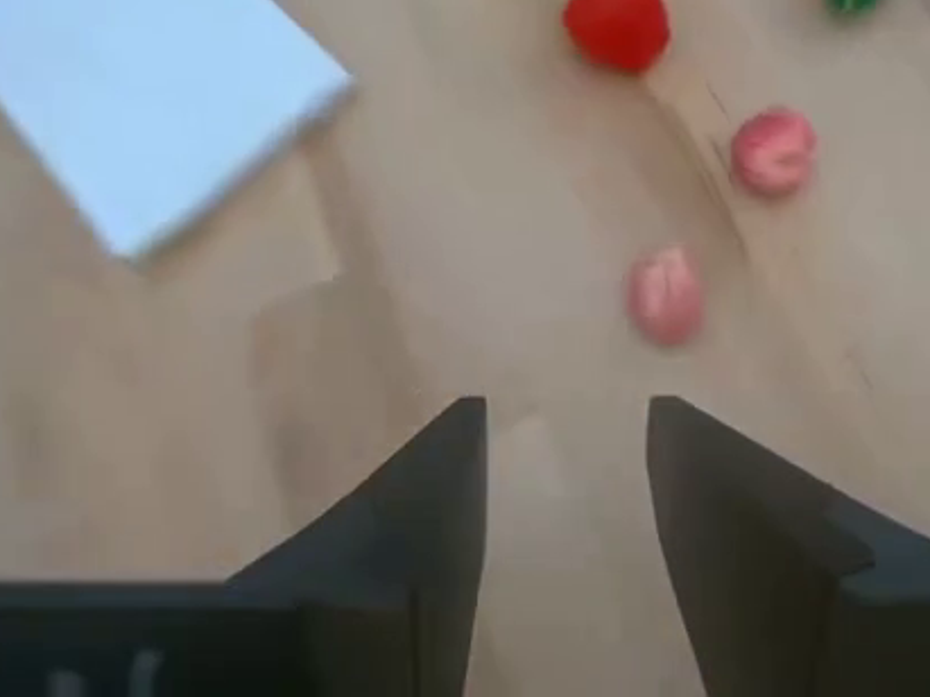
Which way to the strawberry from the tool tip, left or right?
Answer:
right
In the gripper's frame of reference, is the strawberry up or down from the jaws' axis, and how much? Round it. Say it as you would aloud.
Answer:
six centimetres up
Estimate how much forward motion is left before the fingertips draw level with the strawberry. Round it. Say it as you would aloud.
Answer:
twenty centimetres
